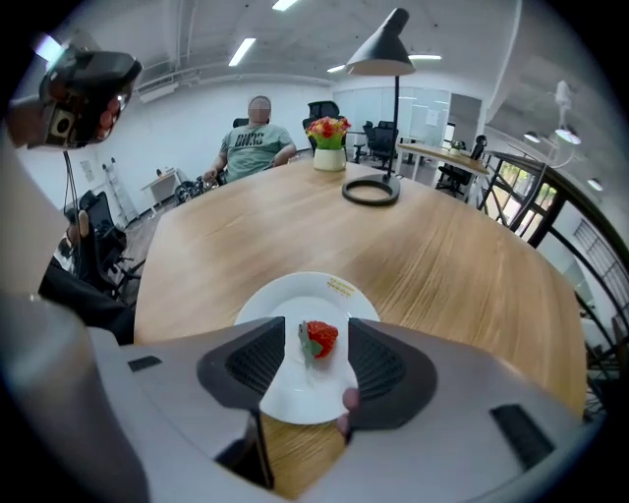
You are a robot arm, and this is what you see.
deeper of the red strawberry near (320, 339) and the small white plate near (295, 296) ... small white plate
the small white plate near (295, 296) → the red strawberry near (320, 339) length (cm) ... 6
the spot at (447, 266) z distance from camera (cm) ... 19
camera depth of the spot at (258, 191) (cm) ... 43
